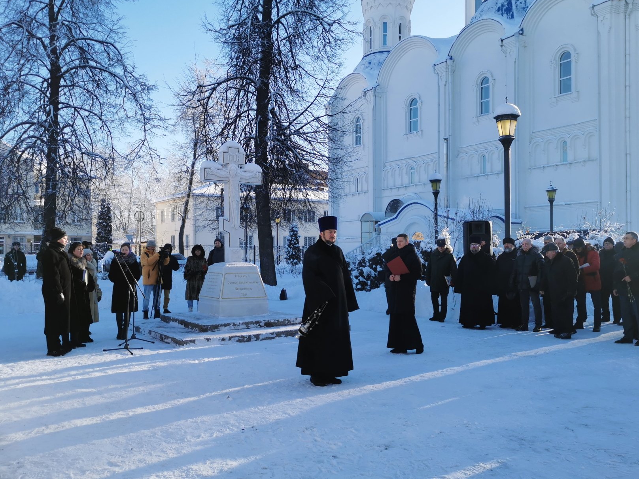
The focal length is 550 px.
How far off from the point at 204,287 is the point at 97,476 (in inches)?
275

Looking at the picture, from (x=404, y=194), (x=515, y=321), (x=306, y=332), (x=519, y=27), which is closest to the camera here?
(x=306, y=332)

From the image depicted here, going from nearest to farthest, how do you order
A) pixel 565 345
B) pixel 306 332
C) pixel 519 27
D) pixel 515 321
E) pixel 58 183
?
pixel 306 332, pixel 565 345, pixel 515 321, pixel 58 183, pixel 519 27

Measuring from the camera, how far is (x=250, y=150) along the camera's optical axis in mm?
16366

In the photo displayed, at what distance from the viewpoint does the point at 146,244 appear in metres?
11.3

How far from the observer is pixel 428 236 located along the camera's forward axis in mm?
23826

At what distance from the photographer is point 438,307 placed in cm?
1164

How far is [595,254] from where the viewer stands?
32.1ft

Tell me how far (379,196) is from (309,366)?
28.8 meters

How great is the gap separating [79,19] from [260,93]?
18.7 feet

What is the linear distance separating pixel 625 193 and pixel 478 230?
1467cm

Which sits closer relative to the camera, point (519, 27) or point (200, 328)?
point (200, 328)

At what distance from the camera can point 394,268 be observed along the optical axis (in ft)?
25.5

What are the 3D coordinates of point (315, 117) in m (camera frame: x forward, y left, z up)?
(16.44, 0.13, 3.63)

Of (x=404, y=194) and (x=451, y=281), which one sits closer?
(x=451, y=281)

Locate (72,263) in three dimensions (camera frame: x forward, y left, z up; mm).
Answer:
(8343, 3742, -363)

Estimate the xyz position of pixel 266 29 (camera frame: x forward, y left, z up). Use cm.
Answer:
(1628, 155, 617)

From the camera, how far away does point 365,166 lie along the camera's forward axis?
115 feet

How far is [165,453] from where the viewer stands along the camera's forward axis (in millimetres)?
3972

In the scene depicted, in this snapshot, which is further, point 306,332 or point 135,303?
point 135,303

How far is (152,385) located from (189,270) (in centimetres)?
612

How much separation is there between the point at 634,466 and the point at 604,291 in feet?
23.3

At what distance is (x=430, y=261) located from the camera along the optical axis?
11.5 m
